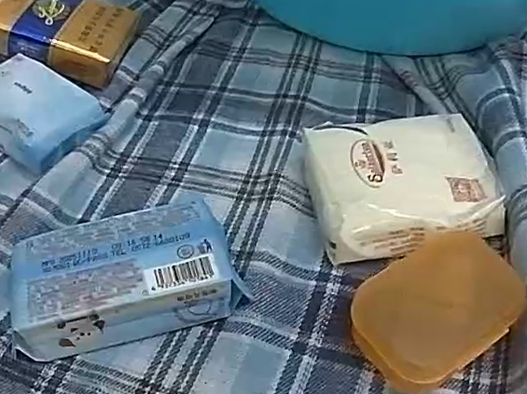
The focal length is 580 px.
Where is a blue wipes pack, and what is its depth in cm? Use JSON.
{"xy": [126, 278], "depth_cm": 19.0}
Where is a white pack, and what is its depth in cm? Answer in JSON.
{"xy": [401, 184], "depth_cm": 20.9}
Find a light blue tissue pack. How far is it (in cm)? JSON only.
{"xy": [33, 110], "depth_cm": 24.7}
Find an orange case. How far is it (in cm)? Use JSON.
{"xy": [438, 310], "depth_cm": 17.7}
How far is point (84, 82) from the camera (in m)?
0.294
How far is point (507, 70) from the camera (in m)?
0.242
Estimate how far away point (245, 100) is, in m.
0.283
